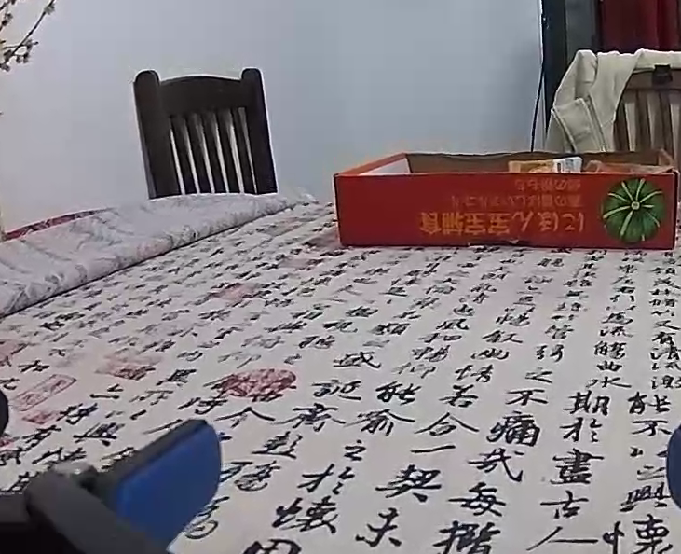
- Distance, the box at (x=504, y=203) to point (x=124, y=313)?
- 13.4in
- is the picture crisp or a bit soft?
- a bit soft and grainy
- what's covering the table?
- it's covered by a pale cloth printed with black chinese calligraphy and red seal marks.
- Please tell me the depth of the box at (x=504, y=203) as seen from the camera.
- 24.0in
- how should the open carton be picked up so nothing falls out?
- keep it level and grip its sides gently
